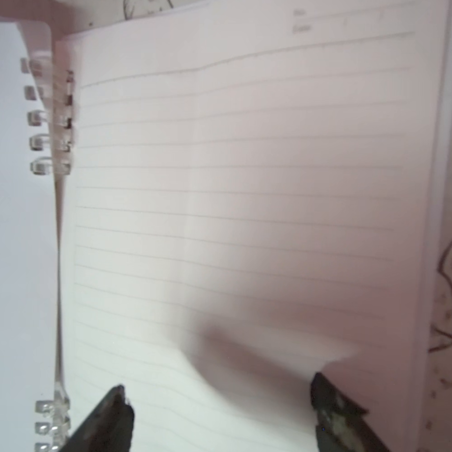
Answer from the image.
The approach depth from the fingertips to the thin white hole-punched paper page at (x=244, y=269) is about 2.8 cm.
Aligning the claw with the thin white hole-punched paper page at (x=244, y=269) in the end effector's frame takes 0.8 cm to the right and 2.9 cm up.
